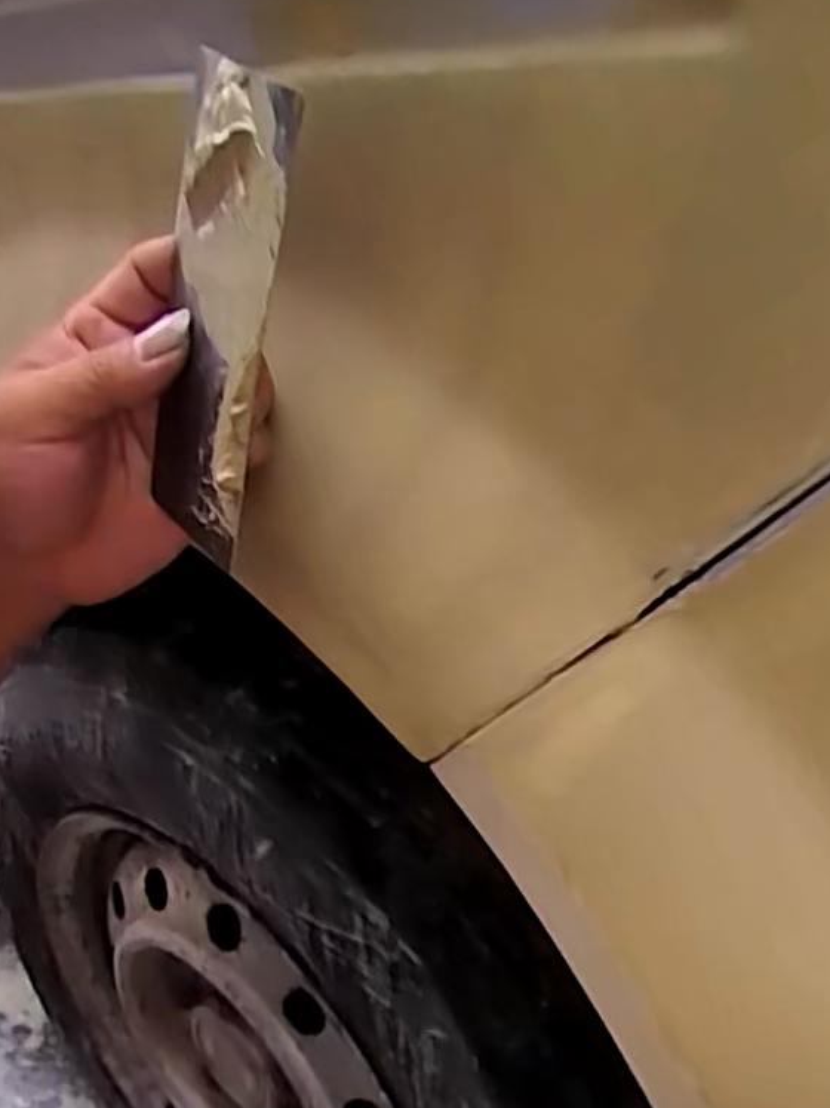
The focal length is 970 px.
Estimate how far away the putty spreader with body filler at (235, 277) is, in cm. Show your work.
Edges: (252, 70), (183, 531)
Physical size ≈ 13.3 cm
Size in the image = √((252 − 183)² + (531 − 70)²) = 466 px
Distance = focal length × physical size / size in the image = 970 × 13.3 / 466 = 27.7 cm
